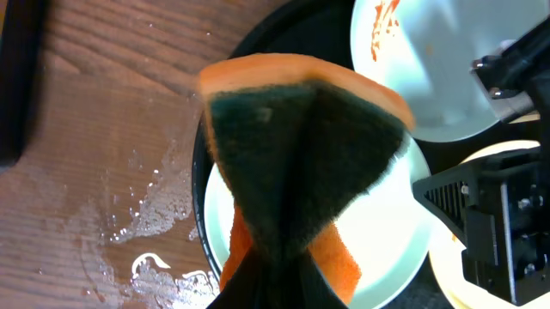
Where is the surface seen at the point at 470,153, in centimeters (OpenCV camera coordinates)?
(19.7, -0.2, 28.2)

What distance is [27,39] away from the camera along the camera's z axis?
203 mm

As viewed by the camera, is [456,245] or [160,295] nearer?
[160,295]

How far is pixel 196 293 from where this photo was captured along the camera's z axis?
0.780 ft

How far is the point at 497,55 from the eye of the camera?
0.147 m

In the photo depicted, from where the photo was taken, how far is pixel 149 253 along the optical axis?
0.231 m

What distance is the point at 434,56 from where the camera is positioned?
259 mm

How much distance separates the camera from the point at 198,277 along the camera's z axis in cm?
23.8

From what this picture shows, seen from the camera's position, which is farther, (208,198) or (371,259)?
(371,259)

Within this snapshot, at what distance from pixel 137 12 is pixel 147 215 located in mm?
168

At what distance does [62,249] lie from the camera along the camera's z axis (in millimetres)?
219

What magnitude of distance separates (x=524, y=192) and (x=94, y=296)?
298 millimetres

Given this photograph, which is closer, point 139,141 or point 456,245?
point 139,141

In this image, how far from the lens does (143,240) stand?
0.753 ft

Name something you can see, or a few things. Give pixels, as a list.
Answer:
- orange-and-green sponge (301,154)

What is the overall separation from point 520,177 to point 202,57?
0.753ft

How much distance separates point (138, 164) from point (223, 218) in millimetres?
82

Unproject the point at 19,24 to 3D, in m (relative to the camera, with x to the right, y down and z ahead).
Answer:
(-0.179, -0.091, 0.192)
